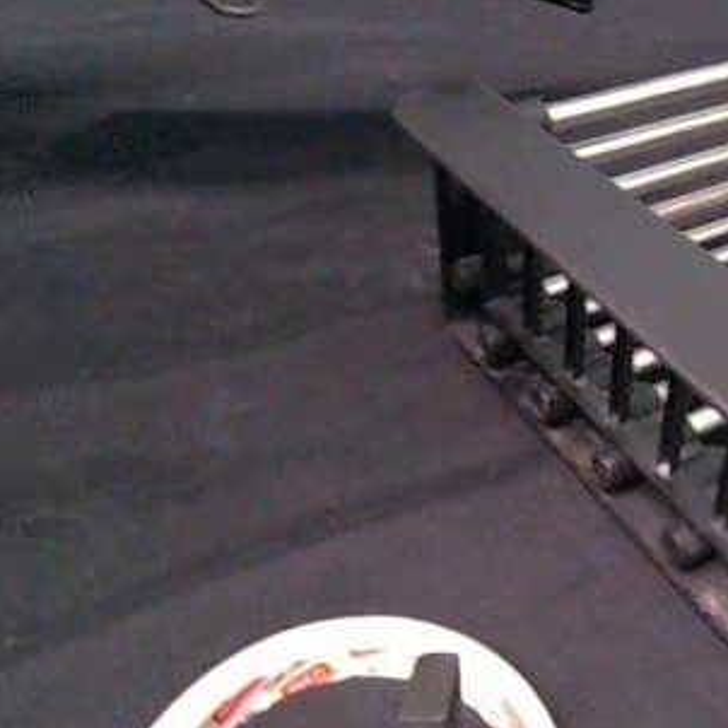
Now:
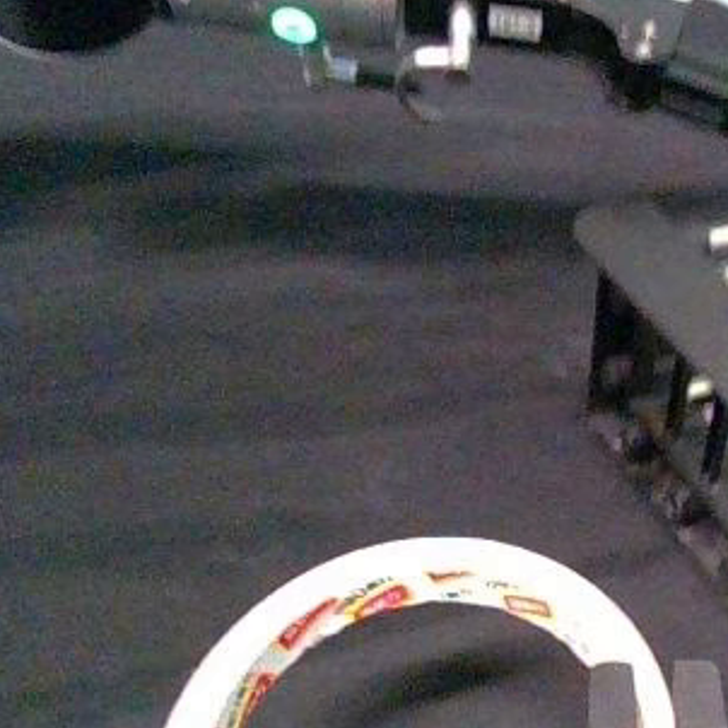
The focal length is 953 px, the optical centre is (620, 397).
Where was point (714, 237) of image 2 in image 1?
[554, 113]
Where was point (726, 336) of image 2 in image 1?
[563, 204]
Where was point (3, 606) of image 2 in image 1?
out of view
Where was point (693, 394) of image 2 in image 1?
[551, 290]
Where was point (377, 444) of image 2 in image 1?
[214, 377]
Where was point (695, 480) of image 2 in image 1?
[559, 377]
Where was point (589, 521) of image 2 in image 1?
[452, 433]
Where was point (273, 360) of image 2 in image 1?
[92, 300]
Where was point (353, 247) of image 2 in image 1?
[178, 174]
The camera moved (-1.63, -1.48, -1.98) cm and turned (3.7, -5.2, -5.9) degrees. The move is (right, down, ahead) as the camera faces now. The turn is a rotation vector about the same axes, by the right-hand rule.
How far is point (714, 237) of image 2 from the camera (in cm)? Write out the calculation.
In image 1: (554, 113)
Lens distortion: small
Without the rotation = (554, 113) rotated by (-3.7, 5.2, 5.9) degrees = (667, 178)
Shift in y = 178 - 237 = -59 px
Pixels from centre = 178 - 397 = -219 px
Depth = (focal length * move down - pixels from centre * move ahead) / shift = (953 * (-1.48) - (-219) * (-1.98)) / (-59) = (-1410.44 - 433.62) / (-59) = -1844.06 / (-59) = 31.3 cm
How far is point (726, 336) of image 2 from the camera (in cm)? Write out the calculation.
In image 1: (563, 204)
Lens distortion: small
Without the rotation = (563, 204) rotated by (-3.7, 5.2, 5.9) degrees = (666, 267)
Shift in y = 267 - 336 = -69 px
Pixels from centre = 267 - 397 = -130 px
Depth = (focal length * move down - pixels from centre * move ahead) / shift = (953 * (-1.48) - (-130) * (-1.98)) / (-69) = (-1410.44 - 257.4) / (-69) = -1667.84 / (-69) = 24.2 cm
